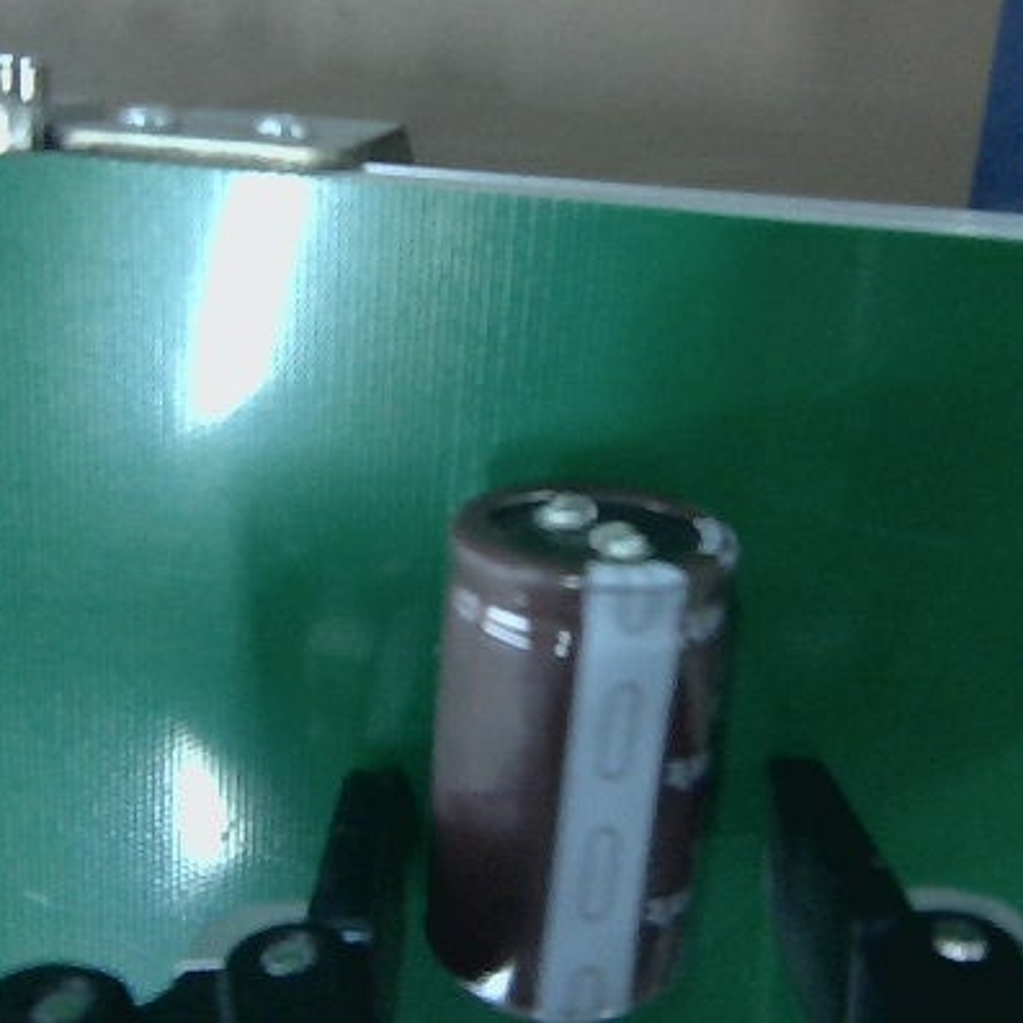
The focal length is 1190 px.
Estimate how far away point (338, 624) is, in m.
0.148
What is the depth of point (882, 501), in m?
0.142
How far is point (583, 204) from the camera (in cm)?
13.4
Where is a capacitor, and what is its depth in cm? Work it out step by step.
Position in the image: (588, 596)
Endpoints: (436, 741), (711, 767)
Span in pixels = √((711 - 436)² + (767 - 741)²) = 276 px
True span ≈ 2.9 cm
Depth = focal length × true span / span in pixels = 1190 × 2.9 / 276 = 12.5 cm
